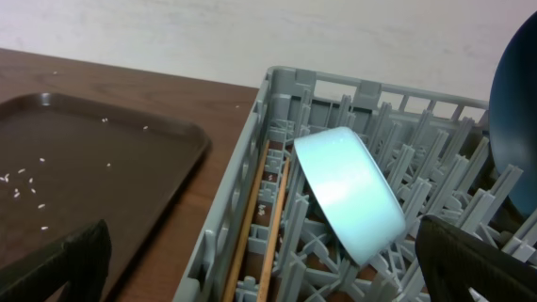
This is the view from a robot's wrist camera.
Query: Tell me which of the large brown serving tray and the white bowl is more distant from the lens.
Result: large brown serving tray
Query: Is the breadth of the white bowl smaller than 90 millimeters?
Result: yes
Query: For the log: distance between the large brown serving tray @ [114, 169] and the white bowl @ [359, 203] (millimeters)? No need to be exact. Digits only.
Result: 279
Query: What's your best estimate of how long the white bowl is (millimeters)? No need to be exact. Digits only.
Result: 98
